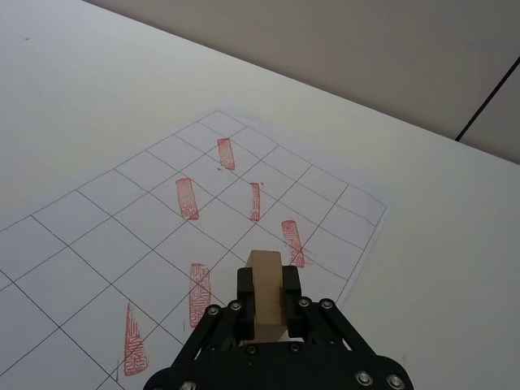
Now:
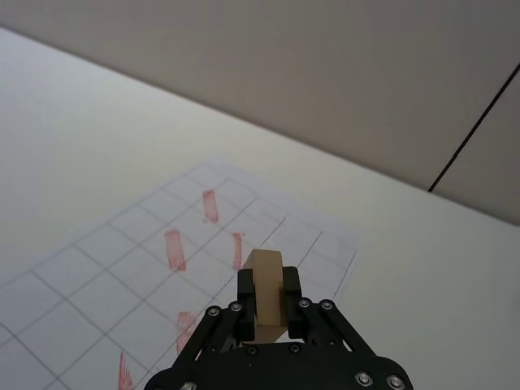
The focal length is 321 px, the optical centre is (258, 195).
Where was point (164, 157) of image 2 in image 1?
[175, 102]
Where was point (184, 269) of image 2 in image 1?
[197, 218]
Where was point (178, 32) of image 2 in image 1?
out of view
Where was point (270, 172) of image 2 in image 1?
[291, 120]
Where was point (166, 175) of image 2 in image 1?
[178, 120]
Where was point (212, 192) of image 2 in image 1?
[227, 139]
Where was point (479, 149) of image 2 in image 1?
out of view
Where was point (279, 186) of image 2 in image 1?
[301, 135]
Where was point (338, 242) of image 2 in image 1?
[366, 195]
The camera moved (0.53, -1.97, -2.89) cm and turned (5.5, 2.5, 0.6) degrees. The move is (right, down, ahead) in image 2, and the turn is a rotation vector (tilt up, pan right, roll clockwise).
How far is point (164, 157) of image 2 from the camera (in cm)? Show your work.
In image 1: (175, 102)
Lens distortion: small
Without the rotation = (175, 102) rotated by (-5.5, -2.5, -0.6) degrees = (161, 135)
Shift in y = 135 − 157 = -22 px
Pixels from centre = 135 − 195 = -60 px
Depth = (focal length × move down − pixels from centre × move ahead) / shift = (321 × (-1.97) − (-60) × (-2.89)) / (-22) = (-632.37 − 173.4) / (-22) = -805.77 / (-22) = 36.6 cm
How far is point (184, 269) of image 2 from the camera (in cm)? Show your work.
In image 1: (197, 218)
Lens distortion: small
Without the rotation = (197, 218) rotated by (-5.5, -2.5, -0.6) degrees = (182, 250)
Shift in y = 250 − 269 = -19 px
Pixels from centre = 250 − 195 = 55 px
Depth = (focal length × move down − pixels from centre × move ahead) / shift = (321 × (-1.97) − 55 × (-2.89)) / (-19) = (-632.37 − (-158.95)) / (-19) = -473.42 / (-19) = 24.9 cm
